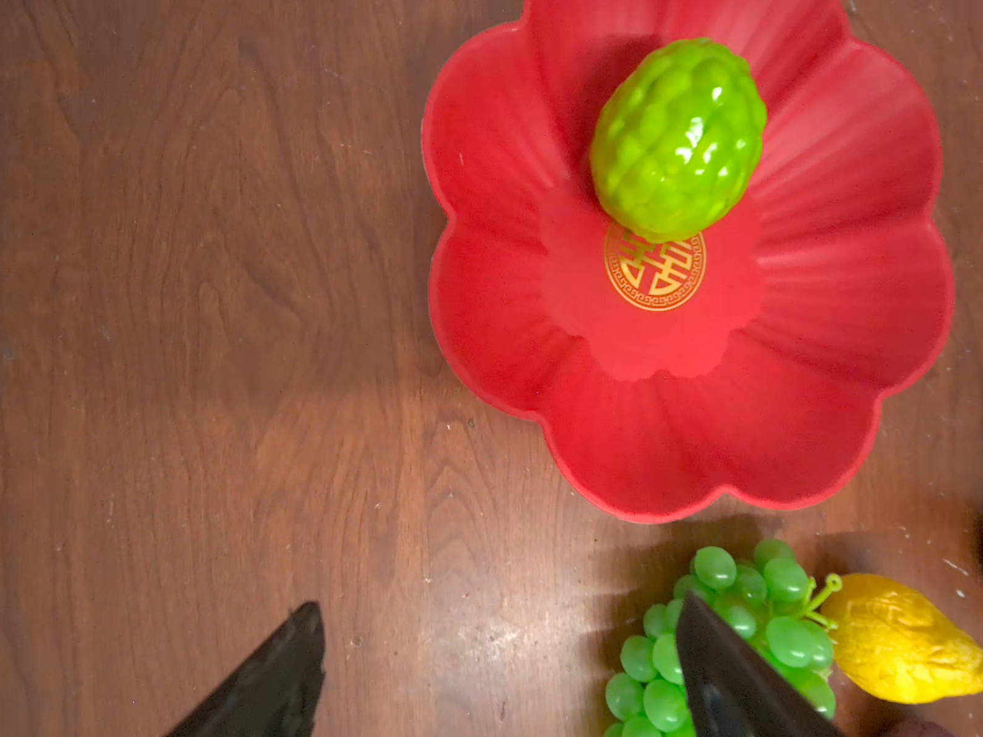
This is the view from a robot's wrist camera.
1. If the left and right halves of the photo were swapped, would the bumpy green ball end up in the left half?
yes
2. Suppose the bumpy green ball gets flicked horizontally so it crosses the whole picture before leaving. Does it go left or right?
left
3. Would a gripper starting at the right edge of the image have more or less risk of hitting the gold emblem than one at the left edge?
more
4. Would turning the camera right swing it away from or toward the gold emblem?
toward
